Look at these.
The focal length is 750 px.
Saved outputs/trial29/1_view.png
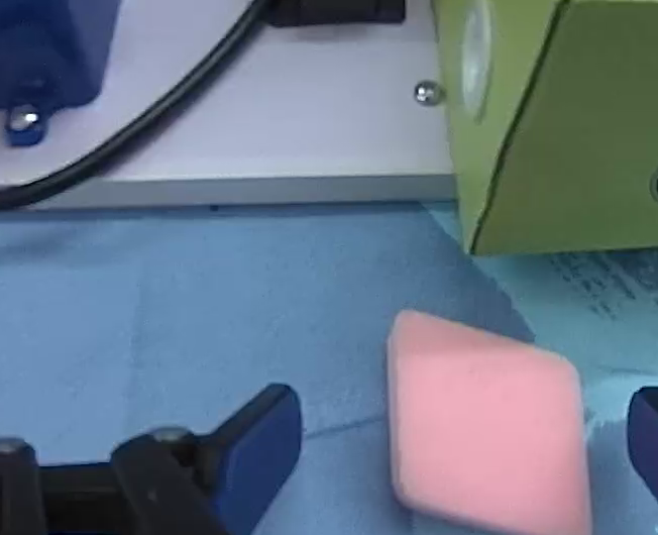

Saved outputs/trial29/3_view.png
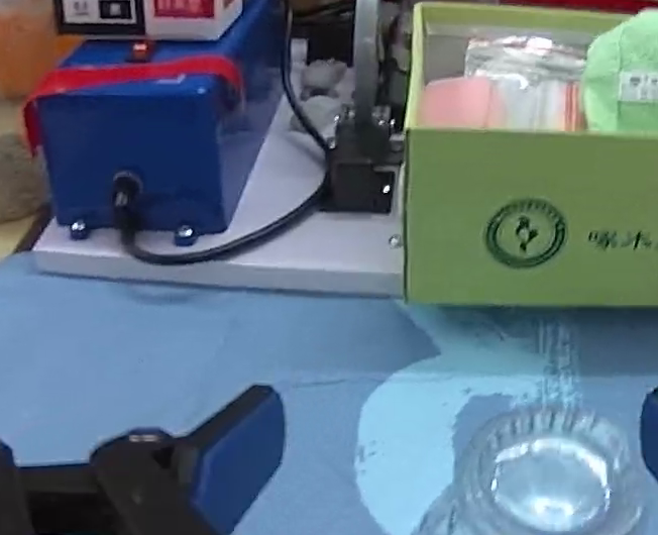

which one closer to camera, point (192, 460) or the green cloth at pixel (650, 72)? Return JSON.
{"value": "point (192, 460)"}
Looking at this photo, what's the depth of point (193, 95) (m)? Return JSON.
{"value_m": 0.344}
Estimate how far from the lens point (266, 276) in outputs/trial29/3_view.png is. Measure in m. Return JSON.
{"value_m": 0.370}
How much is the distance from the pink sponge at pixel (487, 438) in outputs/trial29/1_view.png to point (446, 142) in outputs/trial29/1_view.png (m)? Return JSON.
{"value_m": 0.076}
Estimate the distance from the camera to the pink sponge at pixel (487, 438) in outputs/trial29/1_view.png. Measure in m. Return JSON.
{"value_m": 0.156}
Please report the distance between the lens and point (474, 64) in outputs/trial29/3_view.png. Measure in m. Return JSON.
{"value_m": 0.403}
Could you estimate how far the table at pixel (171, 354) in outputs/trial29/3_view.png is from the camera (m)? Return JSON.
{"value_m": 0.342}
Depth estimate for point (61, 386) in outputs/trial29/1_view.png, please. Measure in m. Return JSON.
{"value_m": 0.179}
